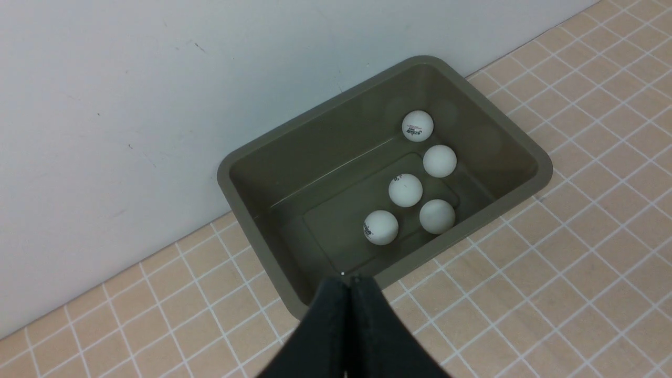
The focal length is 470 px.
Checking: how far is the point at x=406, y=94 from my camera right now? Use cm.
about 60cm
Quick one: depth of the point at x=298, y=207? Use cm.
about 59cm
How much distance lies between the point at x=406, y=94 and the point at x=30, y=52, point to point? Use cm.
about 40cm
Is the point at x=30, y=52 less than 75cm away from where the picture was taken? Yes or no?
yes
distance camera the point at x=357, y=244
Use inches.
about 22in
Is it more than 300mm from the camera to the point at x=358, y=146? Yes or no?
yes
